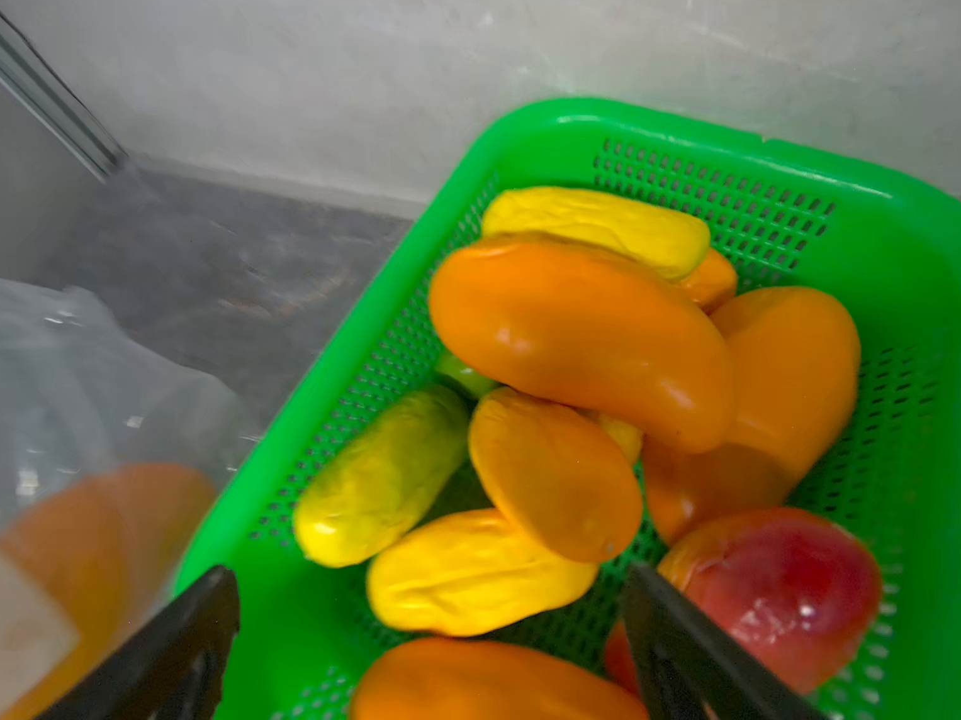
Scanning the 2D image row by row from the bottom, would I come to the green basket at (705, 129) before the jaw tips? No.
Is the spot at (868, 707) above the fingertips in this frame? No.
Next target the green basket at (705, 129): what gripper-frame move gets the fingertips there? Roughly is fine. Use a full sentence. To bring the fingertips to the green basket at (705, 129), the gripper must move 14 cm to the right, 8 cm up and 19 cm forward.
